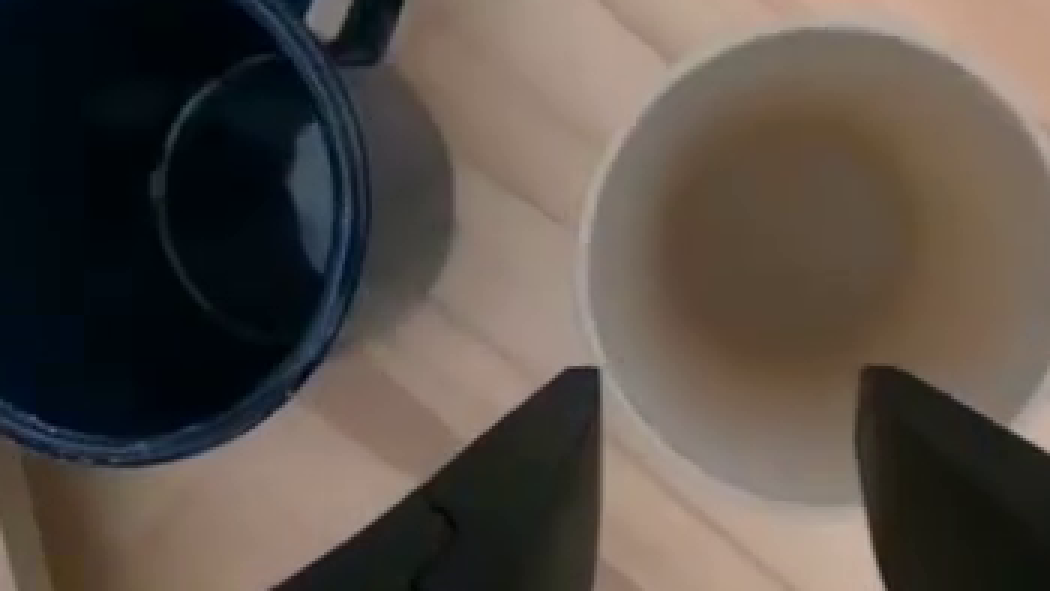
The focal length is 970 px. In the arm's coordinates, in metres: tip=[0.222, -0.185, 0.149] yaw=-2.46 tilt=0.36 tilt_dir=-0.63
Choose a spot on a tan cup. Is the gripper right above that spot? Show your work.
Tan cup: pixel (826, 262)
Where the gripper would land: (747, 297)
Error right in the image ≈ 0.021 m
Error up in the image ≈ 0.009 m
Image right, in the arm's axes = (cos(yaw), sin(yaw)) = (cos(-2.46), sin(-2.46)) = (-0.777, -0.630)
Image up, in the arm's axes = (-sin(yaw), cos(yaw)) = (0.630, -0.777)
Move = error right · image right + error up · image up = 0.021 · (-0.777, -0.630) + 0.009 · (0.630, -0.777) = (-0.011, -0.020) m
Goal = tip + move = (0.222, -0.185) + (-0.011, -0.020) = (0.211, -0.205) m
Length of the move = √((-0.011)² + (-0.020)²) = 0.023 m
Lined up (within 0.02 m)? 0.023 ≥ 0.02, so no
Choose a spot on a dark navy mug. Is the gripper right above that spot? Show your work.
Dark navy mug: pixel (121, 202)
Where the gripper would land: (747, 297)
Error right in the image ≈ -0.162 m
Error up in the image ≈ 0.024 m
Image right, in the arm's axes = (cos(yaw), sin(yaw)) = (cos(-2.46), sin(-2.46)) = (-0.777, -0.630)
Image up, in the arm's axes = (-sin(yaw), cos(yaw)) = (0.630, -0.777)
Move = error right · image right + error up · image up = -0.162 · (-0.777, -0.630) + 0.024 · (0.630, -0.777) = (0.141, 0.083) m
Goal = tip + move = (0.222, -0.185) + (0.141, 0.083) = (0.363, -0.102) m
Length of the move = √(0.141² + 0.083²) = 0.164 m
Lined up (within 0.02 m)? 0.164 ≥ 0.02, so no
